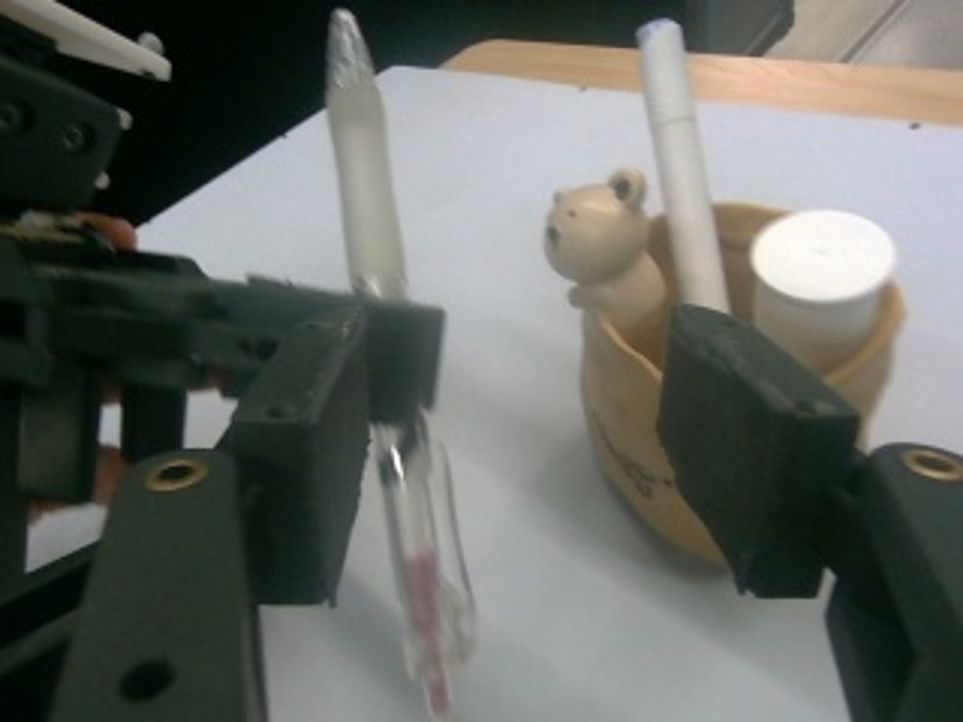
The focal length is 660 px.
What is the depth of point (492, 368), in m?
0.274
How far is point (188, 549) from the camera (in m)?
0.058
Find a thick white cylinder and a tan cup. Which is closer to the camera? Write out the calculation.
Thick white cylinder: pixel (823, 251), depth ≈ 13.4 cm
Tan cup: pixel (618, 365), depth ≈ 16.1 cm
Comparison: 13.4 < 16.1
Closer to the camera: thick white cylinder
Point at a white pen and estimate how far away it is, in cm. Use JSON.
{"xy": [666, 79], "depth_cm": 17.6}
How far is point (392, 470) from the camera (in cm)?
14.1
